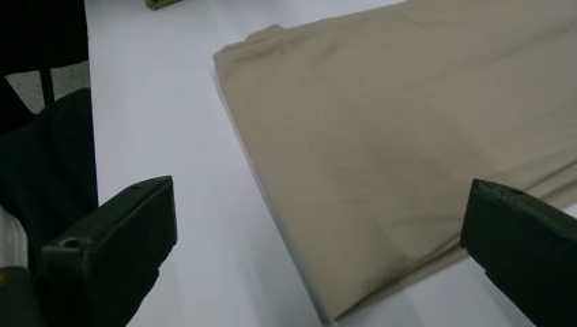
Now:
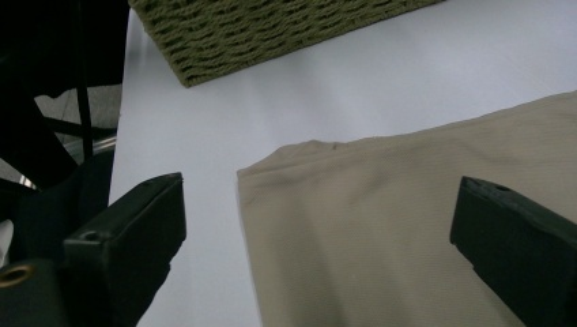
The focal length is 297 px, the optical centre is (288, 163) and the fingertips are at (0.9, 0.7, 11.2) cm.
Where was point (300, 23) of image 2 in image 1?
out of view
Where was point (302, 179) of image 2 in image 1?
[271, 51]
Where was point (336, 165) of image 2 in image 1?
[298, 37]
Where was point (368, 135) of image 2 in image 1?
[321, 17]
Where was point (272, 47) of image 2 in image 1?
out of view
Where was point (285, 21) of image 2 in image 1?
out of view
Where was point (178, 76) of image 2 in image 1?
[145, 0]
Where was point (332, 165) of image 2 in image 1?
[295, 38]
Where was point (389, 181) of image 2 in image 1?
[343, 45]
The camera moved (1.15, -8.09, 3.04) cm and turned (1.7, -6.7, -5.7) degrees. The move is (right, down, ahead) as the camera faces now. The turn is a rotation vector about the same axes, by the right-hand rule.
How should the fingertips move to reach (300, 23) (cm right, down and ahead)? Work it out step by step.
In image 1: out of view, so can't triangulate
Estimated depth ≈ 24.8 cm
Right of the camera = (x − centre x) × depth / focal length = (300 − 288) × 24.8 / 297 = 1.0 cm
Down from the camera = (y − centre y) × depth / focal length = (23 − 163) × 24.8 / 297 = -11.7 cm
From the fingertips = (right, down, depth) − fingertips = (1.0, -11.7, 24.8) − (0.9, 0.7, 11.2) = (0.1, -12.4, 13.6) cm
Would the fingertips close on that exact spot? no
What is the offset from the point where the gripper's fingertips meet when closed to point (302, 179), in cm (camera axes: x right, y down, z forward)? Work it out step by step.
In image 1: (271, 51)
Lens distortion: small
With the camera's turn undone = (271, 51) rotated by (-1.7, 6.7, 5.7) degrees = (316, 61)
Shift in y = 61 − 179 = -118 px
Pixels from centre = 61 − 163 = -102 px
Depth = (focal length × move down − pixels from centre × move ahead) / shift = (297 × (-8.09) − (-102) × 3.04) / (-118) = (-2402.73 − (-310.08)) / (-118) = -2092.65 / (-118) = 17.7 cm
Right of the camera = (x − centre x) × depth / focal length = (302 − 288) × 17.7 / 297 = 0.8 cm
Down from the camera = (y − centre y) × depth / focal length = (179 − 163) × 17.7 / 297 = 1.0 cm
From the fingertips = (right, down, depth) − fingertips = (0.8, 1.0, 17.7) − (0.9, 0.7, 11.2) = (-0.1, 0.3, 6.5) cm
Would the fingertips close on that exact spot? no
